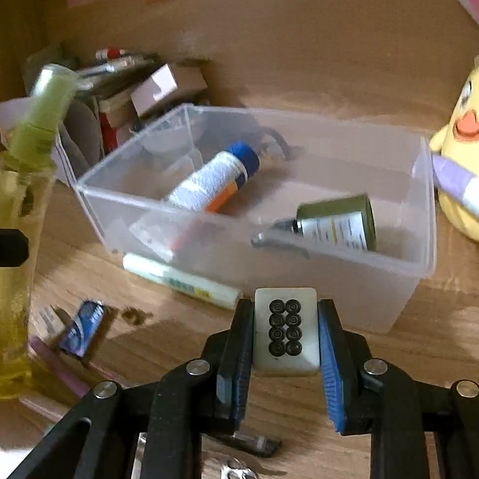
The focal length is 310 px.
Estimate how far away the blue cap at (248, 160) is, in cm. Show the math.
Actual span ≈ 3.6 cm
Edge pixels: (234, 143), (257, 171)
Span in the image = sqrt((257 - 234)^2 + (171 - 143)^2) = 36 px
Depth = focal length * actual span / span in the image = 310 * 3.6 / 36 = 31.0 cm
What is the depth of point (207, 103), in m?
0.357
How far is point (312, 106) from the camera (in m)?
0.350
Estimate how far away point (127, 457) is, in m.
0.051
